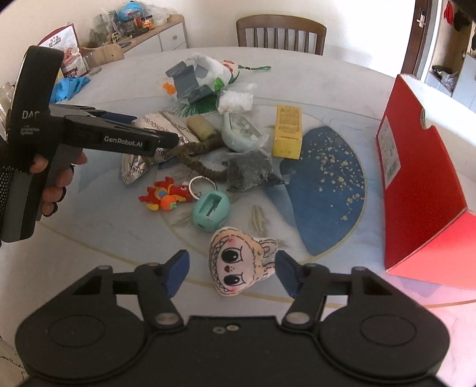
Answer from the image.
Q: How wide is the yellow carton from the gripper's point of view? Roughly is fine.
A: 31 millimetres.
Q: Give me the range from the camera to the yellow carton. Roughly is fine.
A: 234 millimetres.
